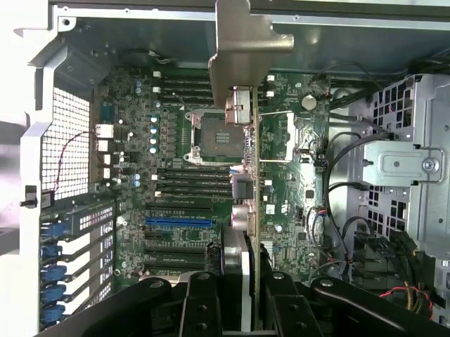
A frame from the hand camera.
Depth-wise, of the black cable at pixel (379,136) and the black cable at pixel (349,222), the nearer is the black cable at pixel (379,136).
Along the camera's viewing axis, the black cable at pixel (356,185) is 38.2 centimeters out.
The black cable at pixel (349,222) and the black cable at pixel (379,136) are 11.8 centimeters apart.
